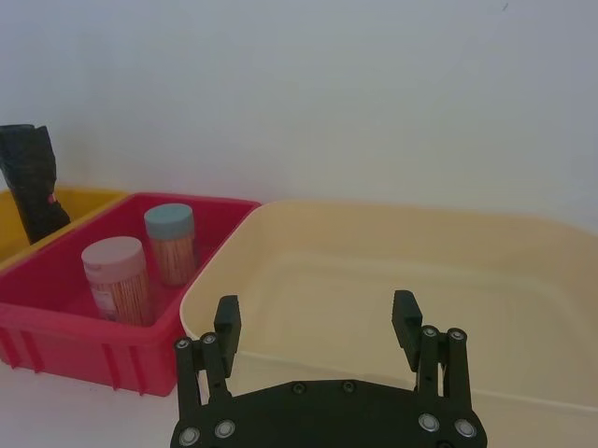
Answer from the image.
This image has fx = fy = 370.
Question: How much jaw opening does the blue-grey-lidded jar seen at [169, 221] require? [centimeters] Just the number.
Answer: 4.2

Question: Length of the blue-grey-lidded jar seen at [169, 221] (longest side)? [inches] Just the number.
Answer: 3.5

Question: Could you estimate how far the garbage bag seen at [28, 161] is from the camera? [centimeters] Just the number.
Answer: 39.0

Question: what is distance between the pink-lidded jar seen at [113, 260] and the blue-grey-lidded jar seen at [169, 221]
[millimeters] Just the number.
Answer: 76

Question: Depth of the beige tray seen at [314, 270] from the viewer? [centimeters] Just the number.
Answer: 39.7

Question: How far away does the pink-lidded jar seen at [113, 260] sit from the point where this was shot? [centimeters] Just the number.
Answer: 30.4

